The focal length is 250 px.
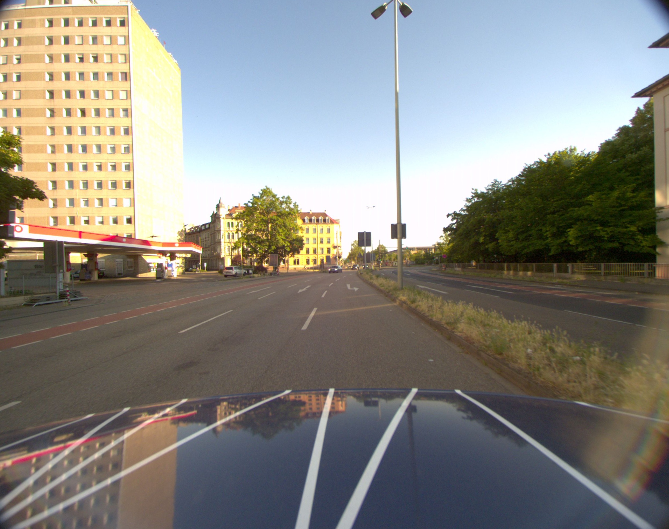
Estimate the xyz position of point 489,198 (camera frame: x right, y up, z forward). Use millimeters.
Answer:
(16943, 7251, 27056)

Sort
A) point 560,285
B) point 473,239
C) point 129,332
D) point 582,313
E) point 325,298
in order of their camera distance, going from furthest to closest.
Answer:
1. point 473,239
2. point 560,285
3. point 325,298
4. point 582,313
5. point 129,332

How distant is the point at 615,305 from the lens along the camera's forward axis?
899 centimetres

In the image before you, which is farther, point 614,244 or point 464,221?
point 464,221

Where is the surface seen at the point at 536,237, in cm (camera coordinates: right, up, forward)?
(1697, 225, 2085)

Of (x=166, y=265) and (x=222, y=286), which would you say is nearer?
(x=222, y=286)

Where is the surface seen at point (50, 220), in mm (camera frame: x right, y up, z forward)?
(-43716, 6762, 37289)

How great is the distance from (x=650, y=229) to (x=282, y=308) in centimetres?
2791

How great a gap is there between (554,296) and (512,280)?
415 inches

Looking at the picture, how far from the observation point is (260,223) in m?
43.2

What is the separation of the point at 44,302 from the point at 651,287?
30.7 m

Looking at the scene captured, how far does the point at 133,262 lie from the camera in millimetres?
37899

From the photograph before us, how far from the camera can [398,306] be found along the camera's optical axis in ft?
29.1

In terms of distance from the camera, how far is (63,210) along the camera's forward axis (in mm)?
37362

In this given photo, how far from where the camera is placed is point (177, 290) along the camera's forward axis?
61.0ft

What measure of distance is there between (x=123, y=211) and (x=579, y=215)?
54.2 m

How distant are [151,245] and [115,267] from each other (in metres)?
17.8

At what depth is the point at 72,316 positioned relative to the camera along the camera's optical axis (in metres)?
9.62

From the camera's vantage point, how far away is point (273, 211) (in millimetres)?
52257

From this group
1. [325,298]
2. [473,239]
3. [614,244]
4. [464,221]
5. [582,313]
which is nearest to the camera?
[582,313]

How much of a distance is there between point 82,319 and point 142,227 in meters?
37.2

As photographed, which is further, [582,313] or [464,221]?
[464,221]

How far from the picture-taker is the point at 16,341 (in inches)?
249
